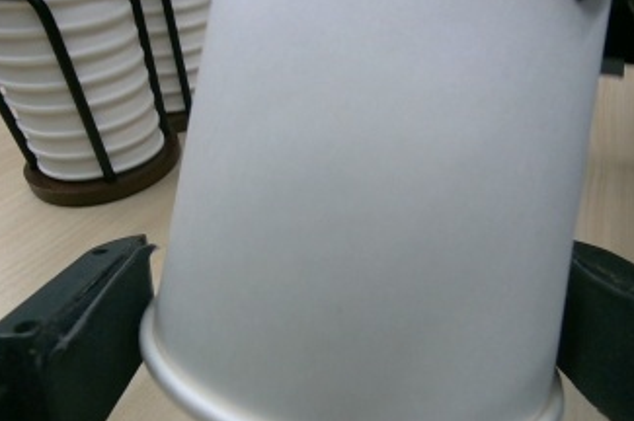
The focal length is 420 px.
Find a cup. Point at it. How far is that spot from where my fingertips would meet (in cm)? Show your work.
Where the fingertips would meet: at (344, 246), depth ~ 11.2 cm
Cup: at (381, 184), depth ~ 5.6 cm
Forward = object depth - fingertip depth = 5.6 - 11.2 = -5.6 cm
Right of the fingertips ~ 0.0 cm
Down from the fingertips ~ -1.2 cm
Distance = sqrt(forward**2 + right**2 + down**2) = sqrt((-5.6)**2 + 0.0**2 + (-1.2)**2) = 5.7 cm
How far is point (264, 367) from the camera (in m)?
0.062
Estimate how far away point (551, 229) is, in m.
0.063
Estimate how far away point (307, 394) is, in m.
0.061
